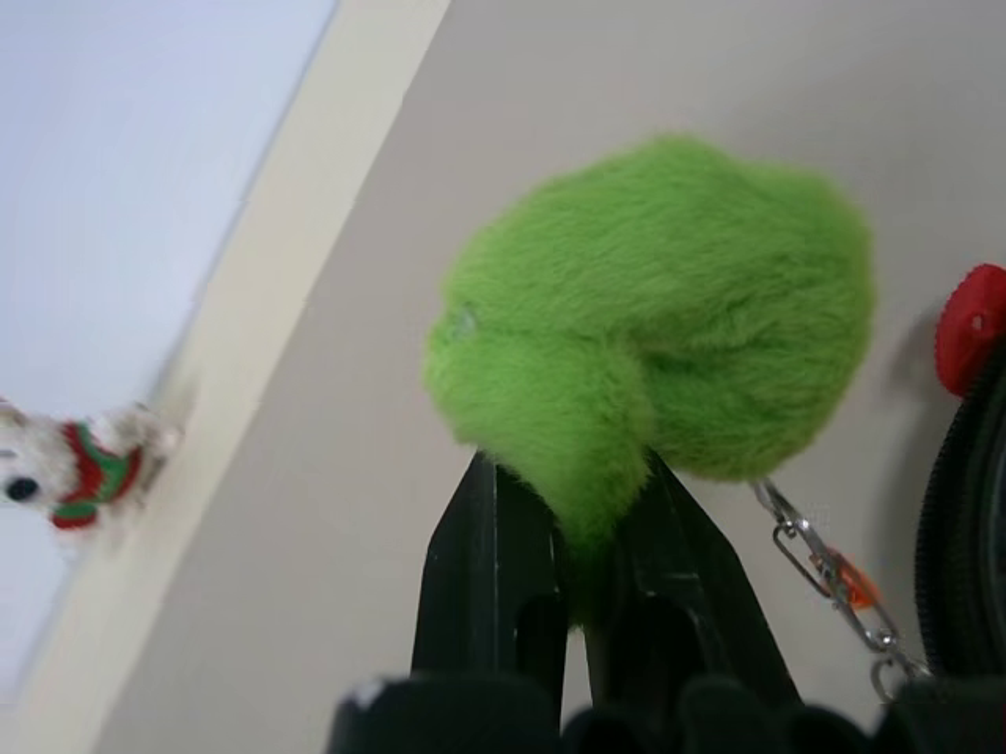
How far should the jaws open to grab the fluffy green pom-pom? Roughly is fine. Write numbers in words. Fifty-four millimetres.
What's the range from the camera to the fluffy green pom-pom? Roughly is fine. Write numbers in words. Sixty-nine millimetres.
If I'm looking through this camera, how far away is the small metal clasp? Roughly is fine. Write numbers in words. One hundred twenty-eight millimetres.
